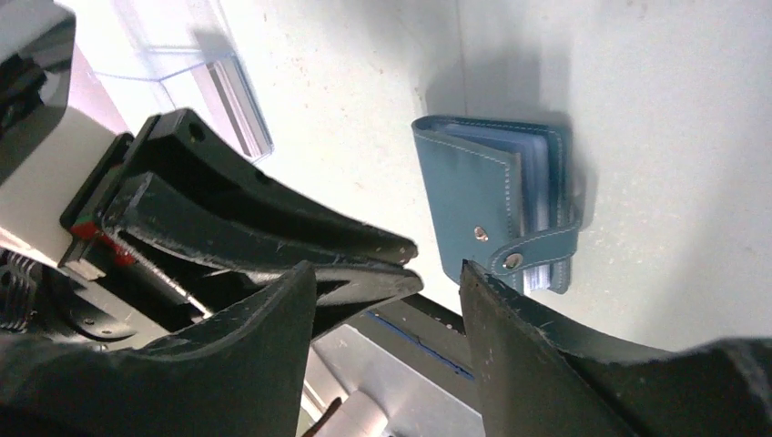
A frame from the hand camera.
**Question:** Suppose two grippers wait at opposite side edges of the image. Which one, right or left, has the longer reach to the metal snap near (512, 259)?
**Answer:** Left.

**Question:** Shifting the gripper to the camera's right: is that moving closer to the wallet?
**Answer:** Yes.

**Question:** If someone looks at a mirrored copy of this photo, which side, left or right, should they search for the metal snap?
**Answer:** Left.

